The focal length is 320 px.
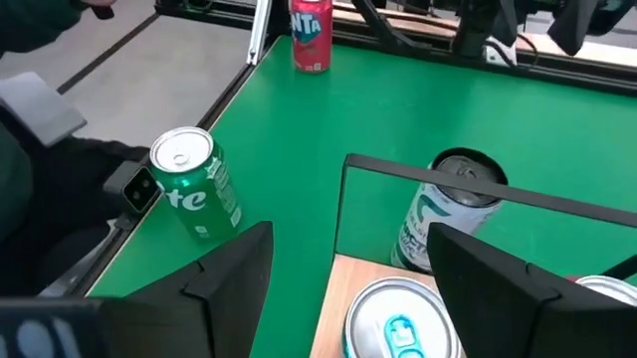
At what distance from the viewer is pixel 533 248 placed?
35.7 centimetres

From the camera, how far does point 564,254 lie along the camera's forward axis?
353mm

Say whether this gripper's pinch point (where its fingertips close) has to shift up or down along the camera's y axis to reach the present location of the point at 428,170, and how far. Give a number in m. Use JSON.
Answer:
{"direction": "up", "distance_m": 0.025}

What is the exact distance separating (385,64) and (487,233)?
0.35 metres

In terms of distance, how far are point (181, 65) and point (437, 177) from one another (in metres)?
2.19

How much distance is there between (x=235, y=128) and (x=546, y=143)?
0.45 m

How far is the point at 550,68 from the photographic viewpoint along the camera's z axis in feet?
1.83

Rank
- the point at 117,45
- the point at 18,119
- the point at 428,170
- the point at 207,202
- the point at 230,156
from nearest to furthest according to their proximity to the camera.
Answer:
1. the point at 428,170
2. the point at 207,202
3. the point at 230,156
4. the point at 18,119
5. the point at 117,45

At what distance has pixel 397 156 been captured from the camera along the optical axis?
0.45 meters

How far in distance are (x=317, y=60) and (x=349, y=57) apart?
0.299 feet

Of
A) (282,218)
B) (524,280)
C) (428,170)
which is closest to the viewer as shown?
(524,280)

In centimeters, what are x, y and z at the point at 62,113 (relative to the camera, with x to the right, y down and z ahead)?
(-62.2, -16.0, 76.3)

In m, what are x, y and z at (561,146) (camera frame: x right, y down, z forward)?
(0.345, -0.050, 0.463)

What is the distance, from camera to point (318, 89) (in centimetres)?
53.2

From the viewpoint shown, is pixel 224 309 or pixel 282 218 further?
pixel 282 218

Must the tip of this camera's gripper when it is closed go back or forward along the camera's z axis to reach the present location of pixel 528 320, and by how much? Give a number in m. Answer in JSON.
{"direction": "back", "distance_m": 0.047}

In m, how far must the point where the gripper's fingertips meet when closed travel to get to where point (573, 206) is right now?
0.15

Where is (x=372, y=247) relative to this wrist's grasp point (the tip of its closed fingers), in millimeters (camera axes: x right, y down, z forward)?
(42, 51, 231)

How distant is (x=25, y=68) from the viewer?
6.449ft

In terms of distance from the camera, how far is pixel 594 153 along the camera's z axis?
45.5 cm

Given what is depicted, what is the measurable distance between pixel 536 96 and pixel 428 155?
0.25 m

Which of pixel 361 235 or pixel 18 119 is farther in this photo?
pixel 18 119

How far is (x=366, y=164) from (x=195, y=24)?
2.63 m

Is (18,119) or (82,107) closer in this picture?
(18,119)

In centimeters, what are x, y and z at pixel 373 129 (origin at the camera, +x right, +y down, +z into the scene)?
(7.5, -7.5, 47.6)

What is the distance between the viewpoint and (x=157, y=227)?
369 mm

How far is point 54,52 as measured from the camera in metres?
2.08
